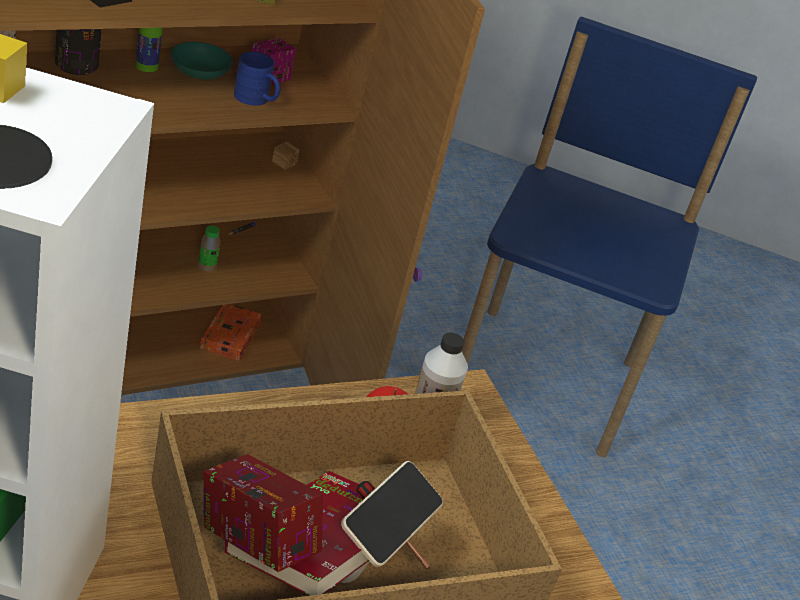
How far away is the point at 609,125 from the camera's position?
306.2 centimetres

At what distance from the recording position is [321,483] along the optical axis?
5.244 feet

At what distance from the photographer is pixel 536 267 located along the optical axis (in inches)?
112.48

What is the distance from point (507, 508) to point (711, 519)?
155.0cm

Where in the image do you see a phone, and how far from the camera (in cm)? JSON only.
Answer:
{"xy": [392, 513], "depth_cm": 152.1}

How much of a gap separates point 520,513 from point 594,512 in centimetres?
143.0

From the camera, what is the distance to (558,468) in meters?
3.02

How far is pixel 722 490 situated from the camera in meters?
3.08

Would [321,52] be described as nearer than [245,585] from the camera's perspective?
No

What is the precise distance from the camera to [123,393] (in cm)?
290.4

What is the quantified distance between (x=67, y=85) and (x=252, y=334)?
197.5cm

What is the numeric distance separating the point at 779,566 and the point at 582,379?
2.210 feet

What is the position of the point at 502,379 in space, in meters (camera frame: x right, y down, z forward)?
(0.254, 0.197, 3.236)

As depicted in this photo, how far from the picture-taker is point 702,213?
4012 millimetres

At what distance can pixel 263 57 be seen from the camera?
8.705 ft

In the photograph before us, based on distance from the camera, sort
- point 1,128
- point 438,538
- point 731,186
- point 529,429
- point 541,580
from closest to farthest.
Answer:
point 1,128 < point 541,580 < point 438,538 < point 529,429 < point 731,186

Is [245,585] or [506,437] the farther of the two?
[506,437]

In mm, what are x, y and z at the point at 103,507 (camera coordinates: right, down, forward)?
(-329, 230, 1447)
